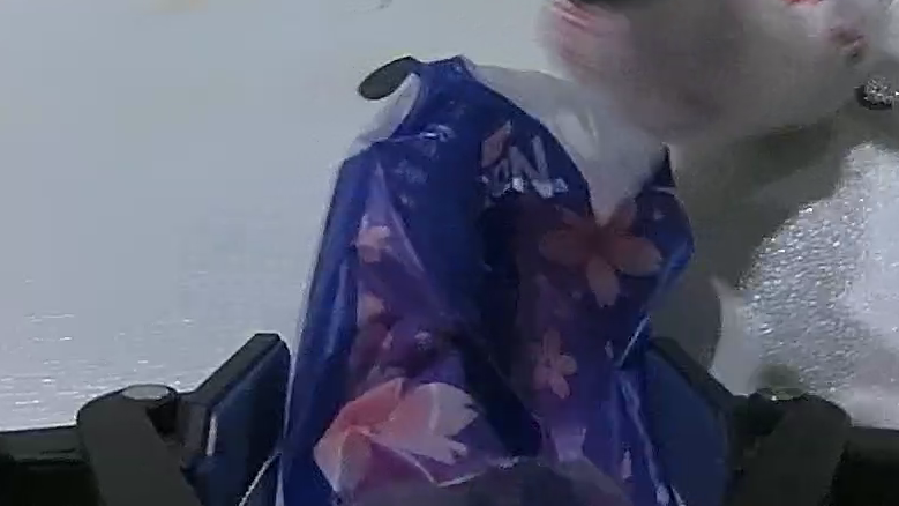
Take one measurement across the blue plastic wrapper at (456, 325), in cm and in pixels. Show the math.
Real size ≈ 5.4 cm
Edge pixels: (304, 321), (648, 331)
Size in pixels = sqrt((648 - 304)^2 + (331 - 321)^2) = 344 px
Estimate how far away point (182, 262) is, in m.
0.195
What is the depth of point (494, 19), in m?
0.297
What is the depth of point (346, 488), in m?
0.104
